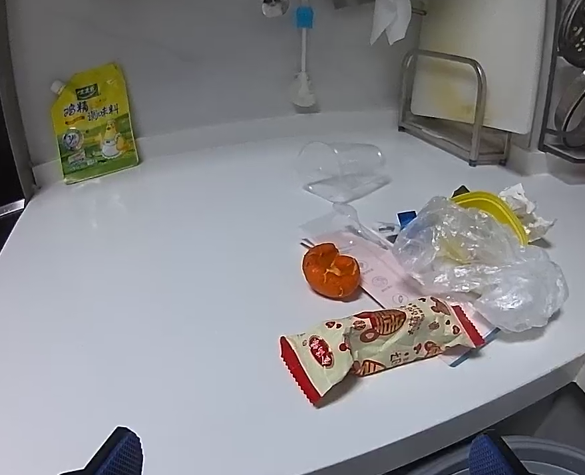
> When you look at this picture and think about how far things are from the camera, which would you say is nearer, the spot at column 426, row 357 or the spot at column 58, row 213?
the spot at column 426, row 357
> When you look at this picture and think about how far things are from the camera, which would you say is nearer, the spot at column 194, row 237 or the spot at column 332, row 48?
the spot at column 194, row 237
> When you look at this picture and think about how far things are from the camera, which would you say is nearer, the spot at column 267, row 11 or the spot at column 410, row 240?
the spot at column 410, row 240
> Estimate the distance from the camera to the spot at column 424, row 107.
0.686 metres
